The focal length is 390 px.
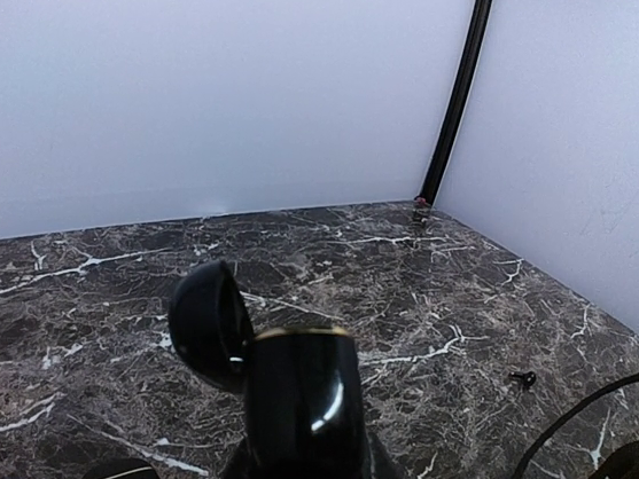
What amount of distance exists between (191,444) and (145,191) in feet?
1.30

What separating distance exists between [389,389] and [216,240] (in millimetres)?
310

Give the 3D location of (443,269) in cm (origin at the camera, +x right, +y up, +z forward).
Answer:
(20.1, -4.9, 61.7)

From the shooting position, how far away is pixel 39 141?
40.5 centimetres

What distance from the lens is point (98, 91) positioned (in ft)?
1.41

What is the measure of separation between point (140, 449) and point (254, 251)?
0.33 meters

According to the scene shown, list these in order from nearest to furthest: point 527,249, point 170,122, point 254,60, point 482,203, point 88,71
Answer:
1. point 88,71
2. point 170,122
3. point 254,60
4. point 527,249
5. point 482,203

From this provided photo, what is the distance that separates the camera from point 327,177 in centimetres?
75.9

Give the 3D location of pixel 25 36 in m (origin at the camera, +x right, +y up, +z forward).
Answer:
(-0.347, 0.246, 0.333)

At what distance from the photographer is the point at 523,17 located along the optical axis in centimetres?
72.9

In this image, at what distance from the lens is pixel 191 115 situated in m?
0.53

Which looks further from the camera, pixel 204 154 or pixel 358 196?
pixel 358 196

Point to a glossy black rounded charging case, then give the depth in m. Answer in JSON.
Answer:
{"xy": [301, 407], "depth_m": 0.060}

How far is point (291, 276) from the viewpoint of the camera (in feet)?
1.62

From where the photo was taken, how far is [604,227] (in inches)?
26.34

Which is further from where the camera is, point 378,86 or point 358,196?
point 358,196

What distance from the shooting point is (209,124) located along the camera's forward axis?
1.825 ft

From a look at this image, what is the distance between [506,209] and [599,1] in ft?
1.75
